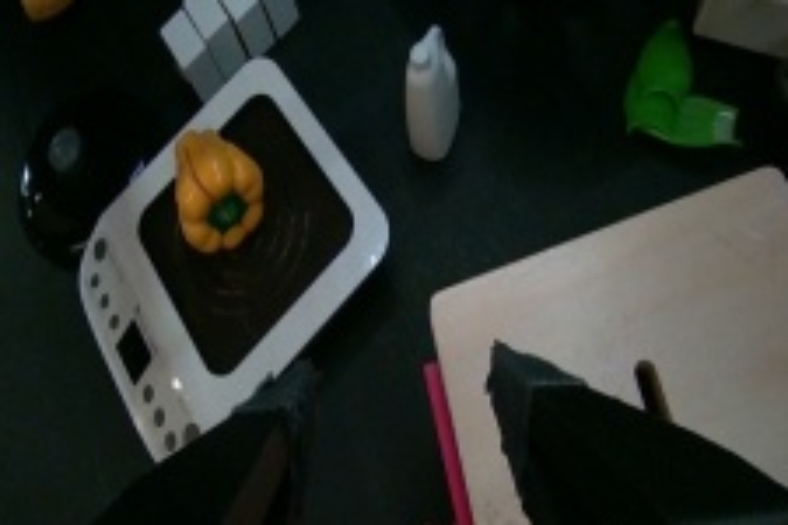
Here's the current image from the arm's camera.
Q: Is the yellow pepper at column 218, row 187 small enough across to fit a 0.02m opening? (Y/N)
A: N
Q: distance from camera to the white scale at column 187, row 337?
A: 0.340m
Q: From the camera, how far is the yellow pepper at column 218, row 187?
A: 0.312m
